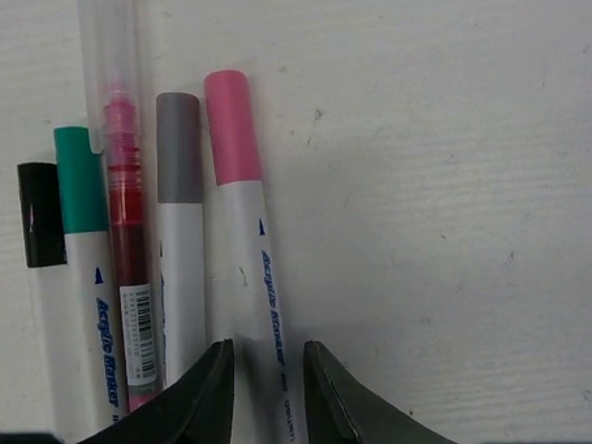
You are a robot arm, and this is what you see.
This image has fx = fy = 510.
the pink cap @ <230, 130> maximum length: 3.0cm
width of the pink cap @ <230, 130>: 1.2cm
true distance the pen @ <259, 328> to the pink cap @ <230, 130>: 5.6cm
